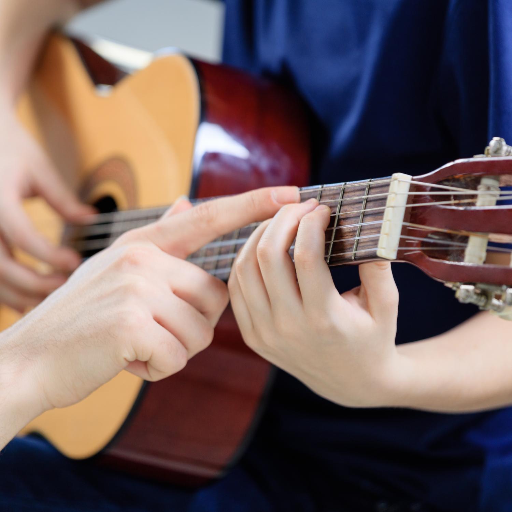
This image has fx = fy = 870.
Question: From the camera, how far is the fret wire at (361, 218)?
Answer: 22.1 inches

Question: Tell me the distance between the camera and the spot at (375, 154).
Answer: 30.6 inches

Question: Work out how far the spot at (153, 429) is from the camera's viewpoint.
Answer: 32.0 inches

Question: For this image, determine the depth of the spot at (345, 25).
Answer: 30.7 inches

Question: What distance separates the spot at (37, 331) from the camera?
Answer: 24.6 inches

